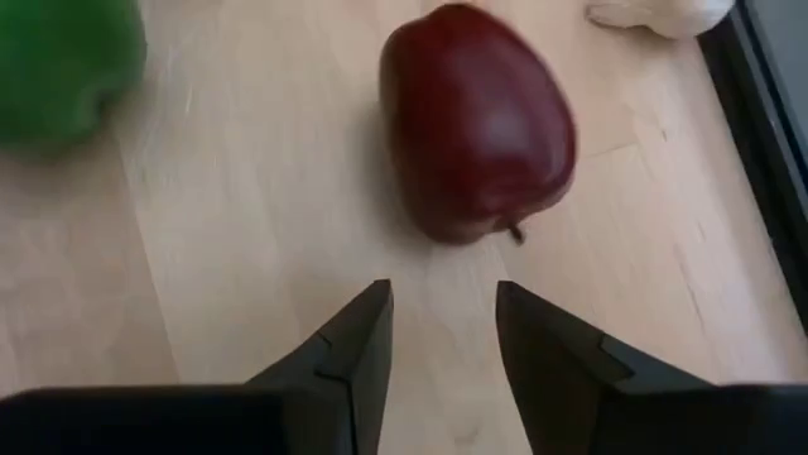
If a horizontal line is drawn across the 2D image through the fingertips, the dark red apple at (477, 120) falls above it.
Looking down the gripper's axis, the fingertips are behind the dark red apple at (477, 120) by 0.036 m.
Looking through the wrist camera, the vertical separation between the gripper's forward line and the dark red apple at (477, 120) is 0.043 m up.
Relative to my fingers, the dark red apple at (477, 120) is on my right.
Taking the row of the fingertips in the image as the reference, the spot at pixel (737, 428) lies below it.
